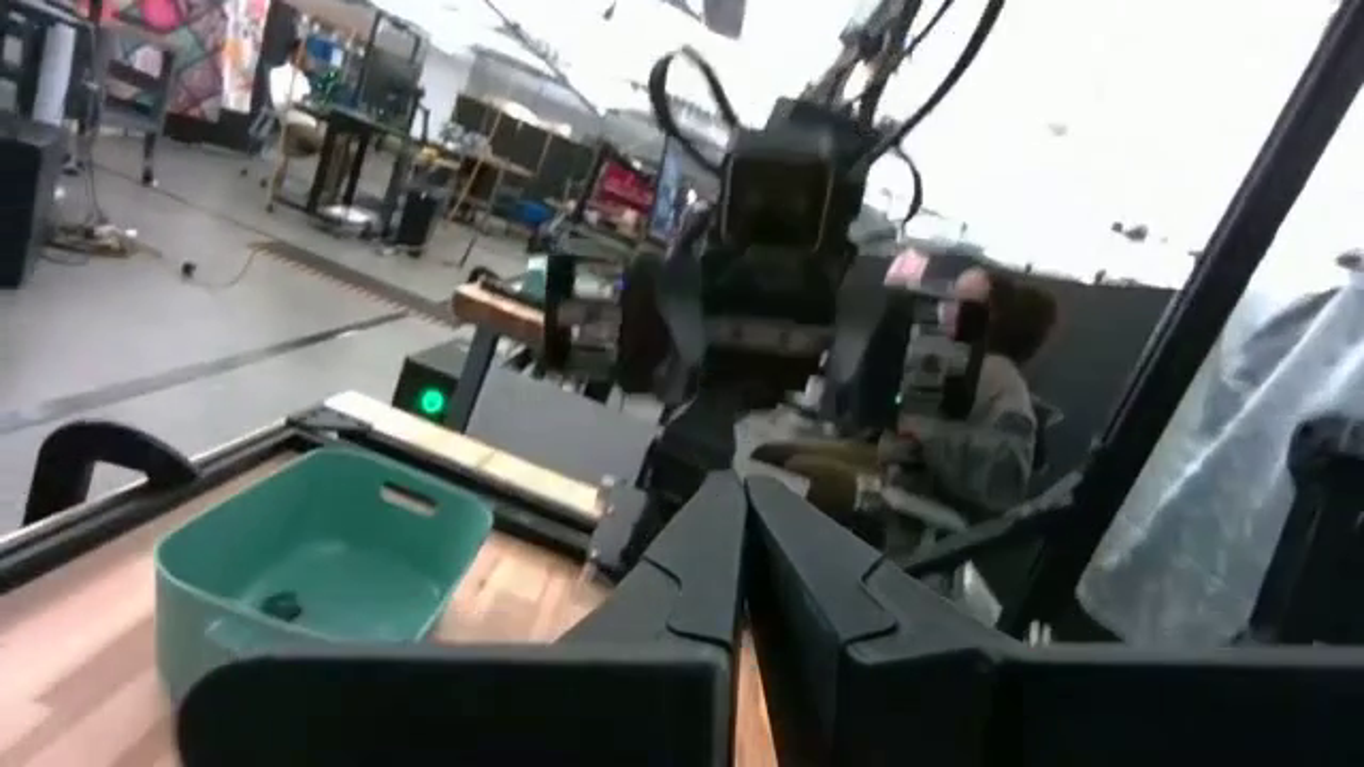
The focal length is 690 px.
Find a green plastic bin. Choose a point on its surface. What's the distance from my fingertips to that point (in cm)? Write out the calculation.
Where the fingertips would meet: at (750, 509), depth ~ 11.0 cm
Green plastic bin: at (329, 557), depth ~ 52.1 cm
Forward = object depth - fingertip depth = 52.1 - 11.0 = 41.1 cm
Right of the fingertips ~ -28.1 cm
Down from the fingertips ~ 10.9 cm
Distance = sqrt(forward**2 + right**2 + down**2) = sqrt(41.1**2 + (-28.1)**2 + 10.9**2) = 51.0 cm
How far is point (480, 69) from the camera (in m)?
5.315
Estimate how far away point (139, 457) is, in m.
0.504
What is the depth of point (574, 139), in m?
5.430
